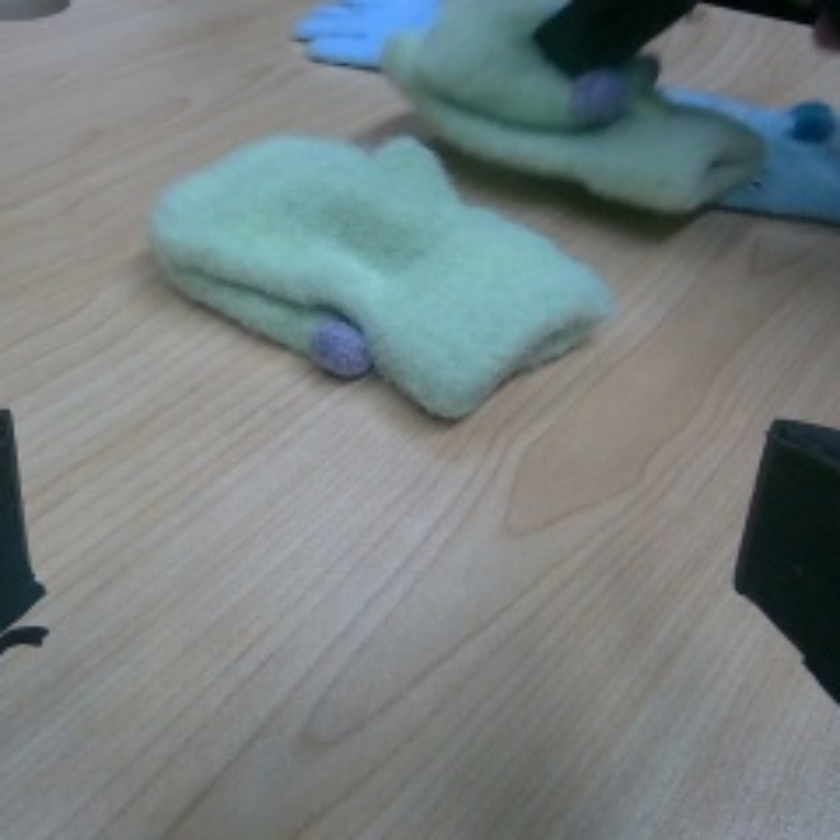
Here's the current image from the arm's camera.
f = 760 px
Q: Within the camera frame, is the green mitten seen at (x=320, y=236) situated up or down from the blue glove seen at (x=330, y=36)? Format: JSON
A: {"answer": "down"}
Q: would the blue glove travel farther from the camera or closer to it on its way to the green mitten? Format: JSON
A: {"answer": "closer"}
